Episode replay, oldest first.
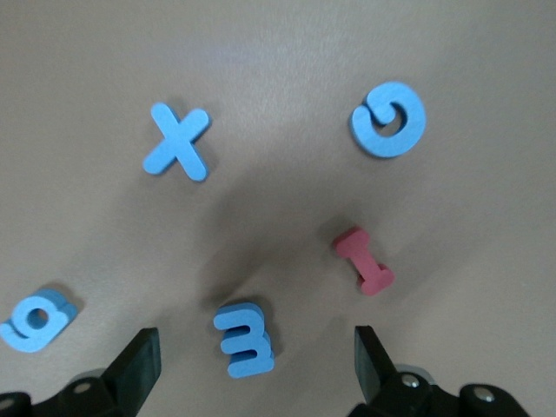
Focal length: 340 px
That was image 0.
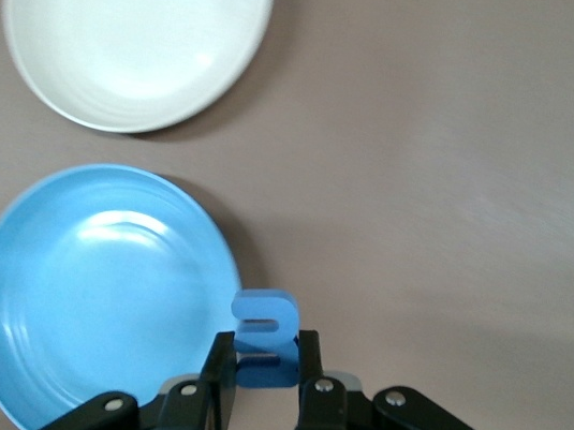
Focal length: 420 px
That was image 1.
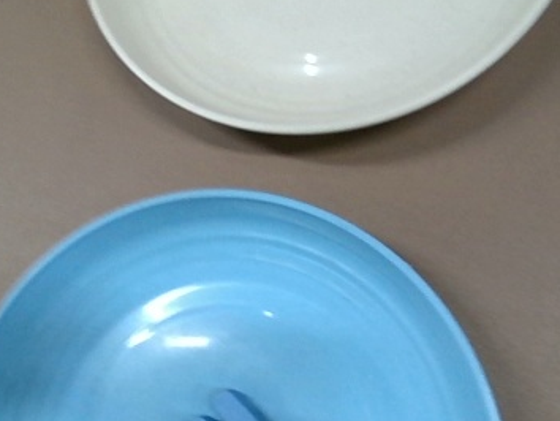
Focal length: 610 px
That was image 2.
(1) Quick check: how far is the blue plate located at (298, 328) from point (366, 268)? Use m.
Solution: about 0.035 meters
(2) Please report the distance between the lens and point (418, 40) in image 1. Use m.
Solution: about 0.274 meters
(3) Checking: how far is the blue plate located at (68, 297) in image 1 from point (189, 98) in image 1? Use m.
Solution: about 0.169 meters
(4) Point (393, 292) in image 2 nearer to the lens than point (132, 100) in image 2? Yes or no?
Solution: yes
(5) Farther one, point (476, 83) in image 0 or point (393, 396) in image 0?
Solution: point (476, 83) in image 0
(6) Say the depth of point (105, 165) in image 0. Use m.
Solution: about 0.156 meters
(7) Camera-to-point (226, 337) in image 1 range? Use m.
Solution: about 0.154 meters
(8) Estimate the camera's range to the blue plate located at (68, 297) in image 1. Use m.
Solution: about 0.305 meters
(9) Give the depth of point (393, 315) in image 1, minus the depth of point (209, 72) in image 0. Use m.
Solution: 0.126 meters
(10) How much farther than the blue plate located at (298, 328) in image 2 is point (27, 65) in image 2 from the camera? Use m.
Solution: about 0.065 meters
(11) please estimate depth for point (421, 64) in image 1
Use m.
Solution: about 0.273 meters
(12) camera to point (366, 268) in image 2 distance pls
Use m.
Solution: about 0.214 meters
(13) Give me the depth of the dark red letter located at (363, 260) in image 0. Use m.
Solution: about 0.160 meters
